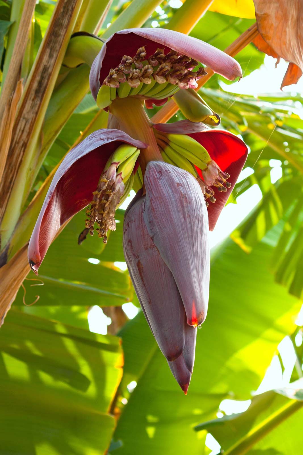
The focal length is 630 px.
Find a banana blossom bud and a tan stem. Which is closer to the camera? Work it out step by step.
Banana blossom bud: at (170, 261), depth ≈ 60.4 cm
Tan stem: at (201, 82), depth ≈ 84.6 cm
Depths: 60.4 < 84.6
Closer to the camera: banana blossom bud
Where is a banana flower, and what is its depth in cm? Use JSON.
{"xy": [153, 65], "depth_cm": 67.5}
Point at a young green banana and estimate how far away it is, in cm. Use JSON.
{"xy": [180, 160], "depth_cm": 70.3}
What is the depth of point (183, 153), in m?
0.700
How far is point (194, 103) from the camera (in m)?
0.690
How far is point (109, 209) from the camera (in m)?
0.675
